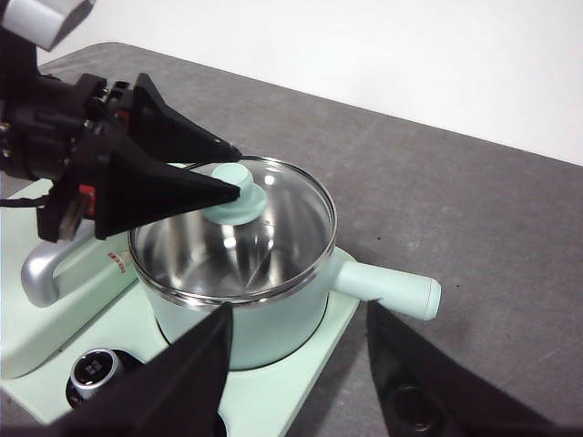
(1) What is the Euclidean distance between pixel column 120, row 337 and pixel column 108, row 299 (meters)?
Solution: 0.04
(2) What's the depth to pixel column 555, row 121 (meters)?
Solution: 0.61
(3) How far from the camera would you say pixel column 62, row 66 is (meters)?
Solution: 0.88
